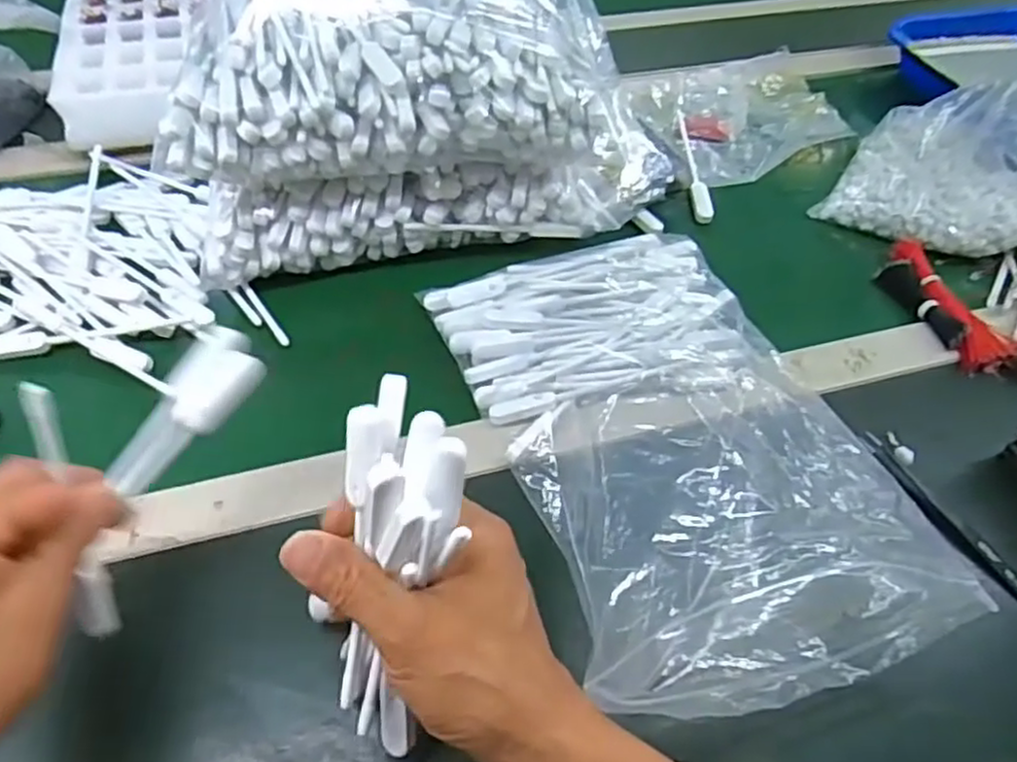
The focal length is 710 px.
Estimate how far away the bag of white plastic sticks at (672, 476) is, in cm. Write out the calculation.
Opposite edges: (606, 242), (800, 699)
True size ≈ 30.0 cm
Size in pixels = √((800 − 606)² + (699 − 242)²) = 496 px
Depth = focal length × true size / size in pixels = 710 × 30.0 / 496 = 42.9 cm
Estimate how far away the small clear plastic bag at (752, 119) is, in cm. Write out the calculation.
Opposite edges: (624, 80), (854, 135)
True size ≈ 23.5 cm
Size in pixels = √((854 − 624)² + (135 − 80)²) = 236 px
Depth = focal length × true size / size in pixels = 710 × 23.5 / 236 = 70.7 cm
